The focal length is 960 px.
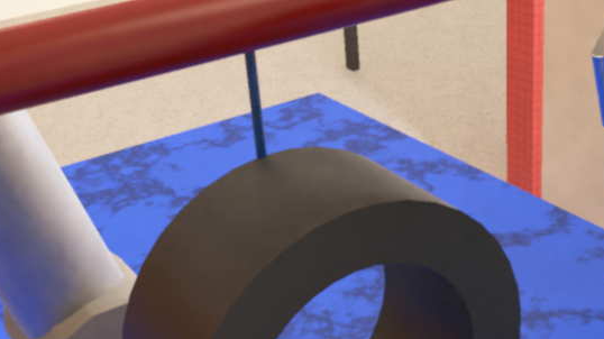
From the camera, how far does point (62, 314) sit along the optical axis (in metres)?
0.402

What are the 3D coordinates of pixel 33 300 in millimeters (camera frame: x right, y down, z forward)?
(-111, 54, 396)

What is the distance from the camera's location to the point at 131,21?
248 mm

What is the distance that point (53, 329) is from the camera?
0.404 meters

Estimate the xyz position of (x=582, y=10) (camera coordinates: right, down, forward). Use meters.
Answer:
(0.331, -0.188, 1.142)

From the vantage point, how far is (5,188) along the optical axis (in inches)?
14.56

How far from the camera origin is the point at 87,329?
0.397 metres

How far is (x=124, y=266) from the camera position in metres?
0.455

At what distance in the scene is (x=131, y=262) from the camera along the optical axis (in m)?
0.739

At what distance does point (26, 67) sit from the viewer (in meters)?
0.235

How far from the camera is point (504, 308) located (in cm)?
29.3
